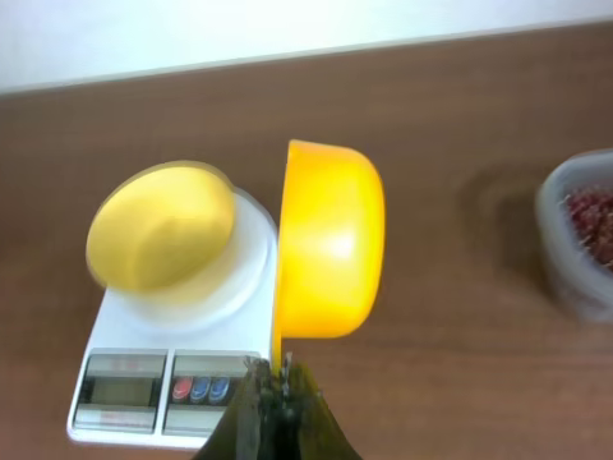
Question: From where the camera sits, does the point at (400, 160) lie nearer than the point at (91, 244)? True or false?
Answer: false

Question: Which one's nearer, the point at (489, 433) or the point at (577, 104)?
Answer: the point at (489, 433)

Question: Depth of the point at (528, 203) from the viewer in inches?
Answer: about 14.9 inches

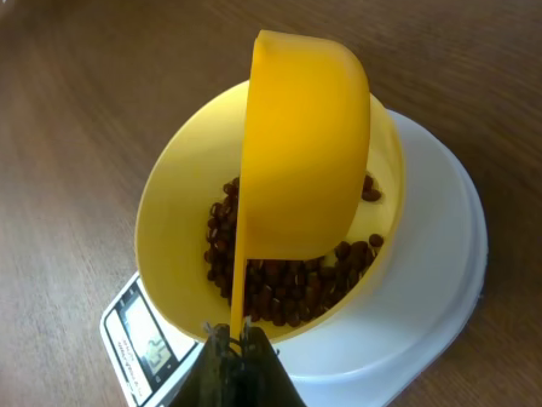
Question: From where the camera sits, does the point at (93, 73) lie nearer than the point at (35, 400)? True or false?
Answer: false

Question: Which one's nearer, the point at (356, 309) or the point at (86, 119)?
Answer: the point at (356, 309)

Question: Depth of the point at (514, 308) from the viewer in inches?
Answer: about 7.0 inches

